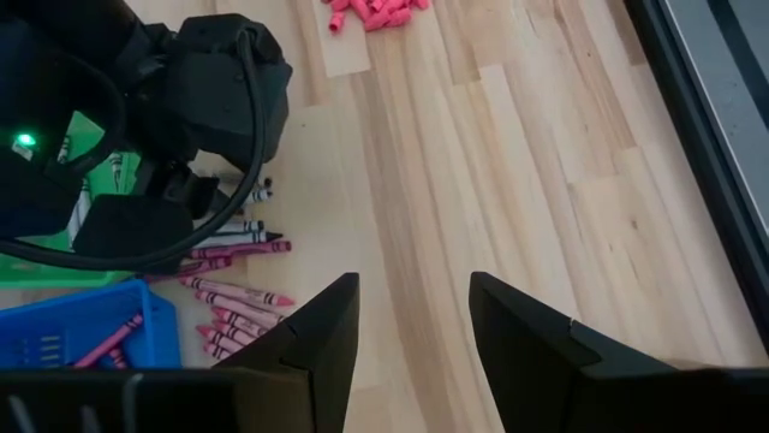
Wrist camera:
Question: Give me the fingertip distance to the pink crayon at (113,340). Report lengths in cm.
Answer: ~28.8 cm

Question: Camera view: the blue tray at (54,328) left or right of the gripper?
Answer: left

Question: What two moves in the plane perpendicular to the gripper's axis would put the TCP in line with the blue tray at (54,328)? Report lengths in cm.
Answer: left by 25.9 cm, down by 12.6 cm

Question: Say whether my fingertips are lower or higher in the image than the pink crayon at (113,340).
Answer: higher

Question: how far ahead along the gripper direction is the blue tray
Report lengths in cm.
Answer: ~15.0 cm

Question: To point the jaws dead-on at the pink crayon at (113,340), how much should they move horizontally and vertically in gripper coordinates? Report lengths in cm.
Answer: left by 21.2 cm, down by 13.2 cm

